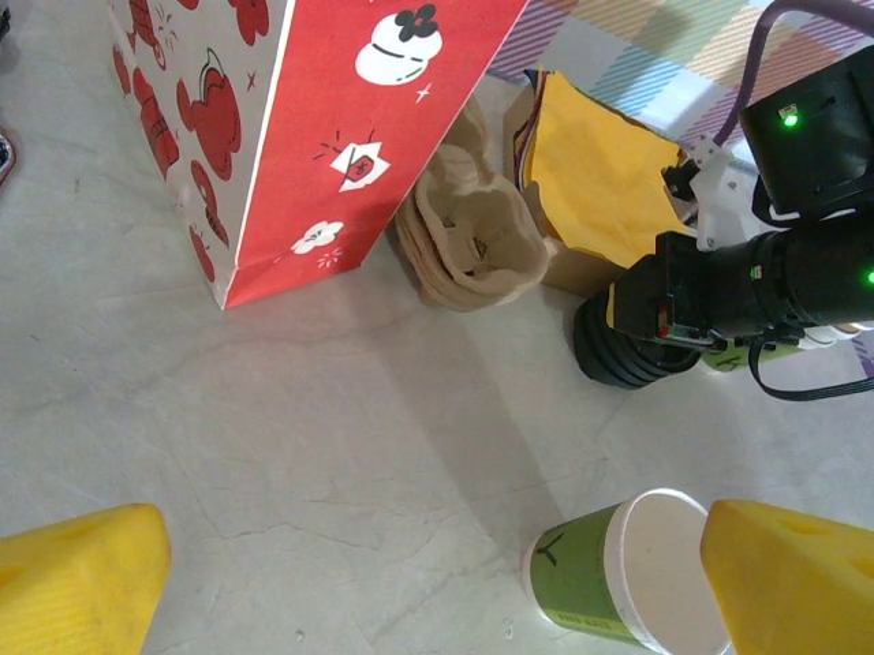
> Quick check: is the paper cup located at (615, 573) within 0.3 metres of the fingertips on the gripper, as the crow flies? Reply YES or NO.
YES
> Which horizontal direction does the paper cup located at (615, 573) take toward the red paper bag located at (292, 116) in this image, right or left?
left
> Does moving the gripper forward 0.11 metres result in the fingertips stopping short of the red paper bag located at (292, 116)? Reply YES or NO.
YES
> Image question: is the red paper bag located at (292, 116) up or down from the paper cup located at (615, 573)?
up
